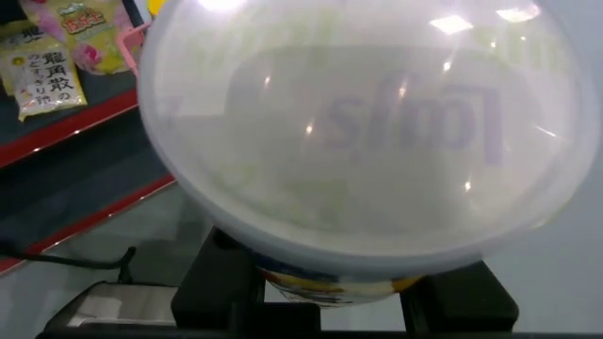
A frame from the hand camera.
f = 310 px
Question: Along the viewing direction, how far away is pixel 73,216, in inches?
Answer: 40.0

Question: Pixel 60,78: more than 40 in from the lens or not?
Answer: No

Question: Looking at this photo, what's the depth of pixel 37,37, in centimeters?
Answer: 73.1

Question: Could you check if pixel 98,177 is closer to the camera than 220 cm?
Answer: Yes

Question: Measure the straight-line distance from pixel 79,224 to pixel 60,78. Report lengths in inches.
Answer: 21.1

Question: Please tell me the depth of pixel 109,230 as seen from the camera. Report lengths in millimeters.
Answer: 1109

